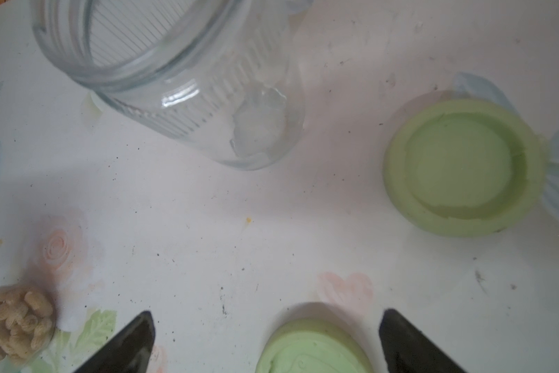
### How much up-down offset separates the pale green lid at x=315, y=355 from the TCP's approach line in the tool frame?
(A) up by 0.074 metres
(B) down by 0.074 metres
B

### Would a 0.044 metres advance of the TCP along its approach vector fall short of the pale green lid at x=315, y=355?
(A) Yes
(B) No
B

### By how much, and which way, is the pale green lid at x=315, y=355 off to the side of the gripper?
(A) right by 0.031 metres
(B) left by 0.031 metres
A

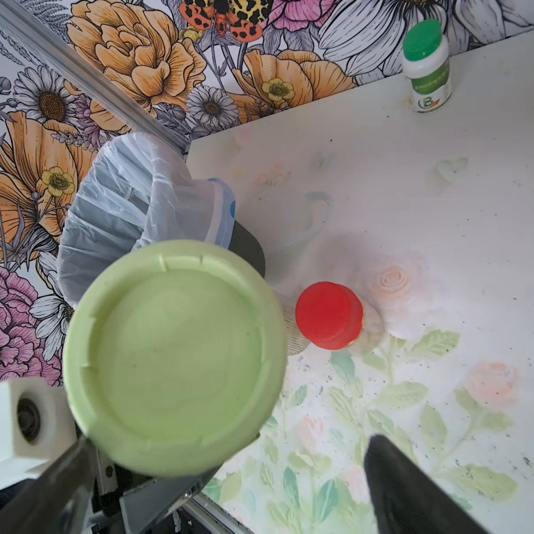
### Would a 0.088 metres advance of the TCP along its approach vector fall short of the red lid at x=330, y=314?
(A) Yes
(B) No
A

### By how much, and which way, is the red lid at x=330, y=314 off to the side of the gripper?
(A) right by 0.107 metres
(B) left by 0.107 metres
A

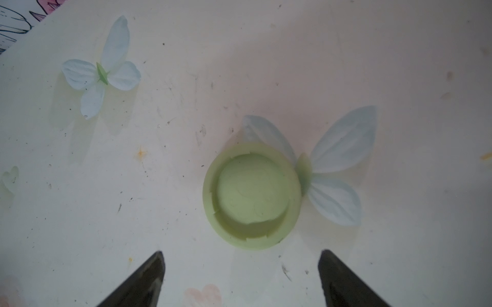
### Would a 0.2 metres advance of the TCP along its approach vector fall short of the printed butterfly at x=346, y=140?
(A) No
(B) Yes
A

### By how much, and which way, is the printed butterfly at x=346, y=140 off to the side of the gripper?
(A) right by 0.082 metres
(B) left by 0.082 metres
A

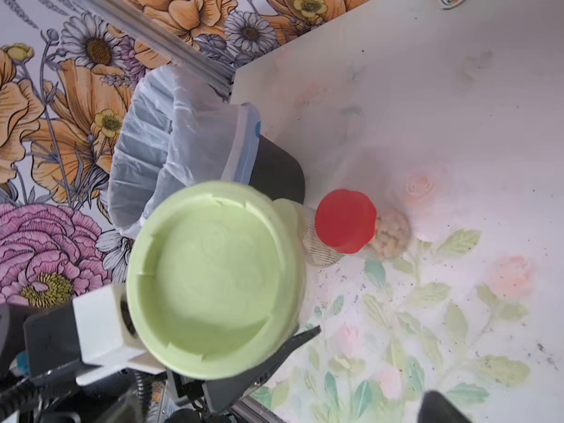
### Would a 0.15 metres advance of the TCP along its approach vector fall short of the red-lidded jar at x=345, y=221?
(A) Yes
(B) No
A

### By how much, and which way, is the red-lidded jar at x=345, y=221 off to the side of the gripper?
(A) right by 0.072 metres
(B) left by 0.072 metres
A

